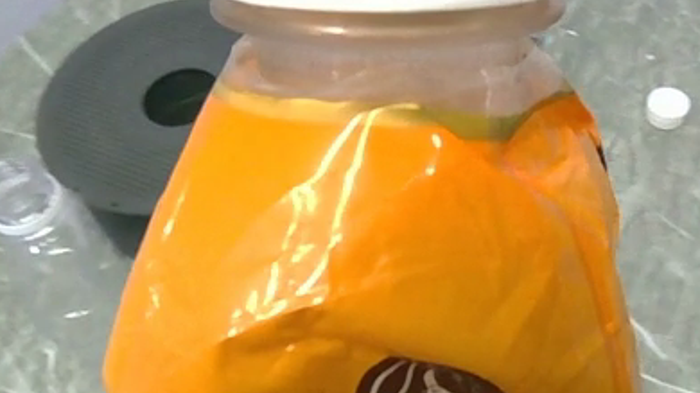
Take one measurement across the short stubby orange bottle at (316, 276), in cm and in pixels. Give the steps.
Real span: about 4.2 cm
Edges: (133, 276), (616, 276)
Span in the image = 616 - 133 = 483 px
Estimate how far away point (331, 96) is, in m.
0.063
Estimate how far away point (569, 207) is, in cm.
6.8
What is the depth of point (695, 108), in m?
0.592
